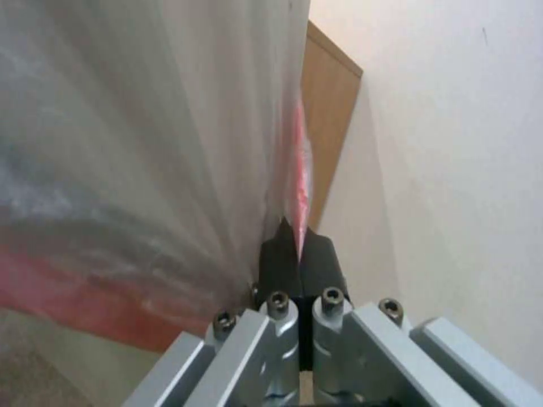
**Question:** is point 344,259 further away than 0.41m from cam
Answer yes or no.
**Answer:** Yes.

